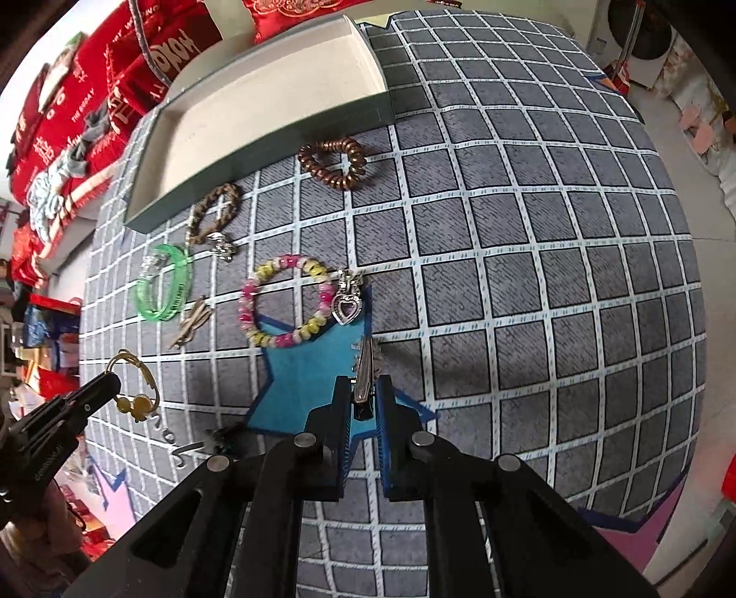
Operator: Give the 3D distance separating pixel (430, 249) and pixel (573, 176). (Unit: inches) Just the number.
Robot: 5
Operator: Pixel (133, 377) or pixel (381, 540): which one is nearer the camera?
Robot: pixel (381, 540)
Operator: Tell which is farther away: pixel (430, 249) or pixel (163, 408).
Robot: pixel (163, 408)
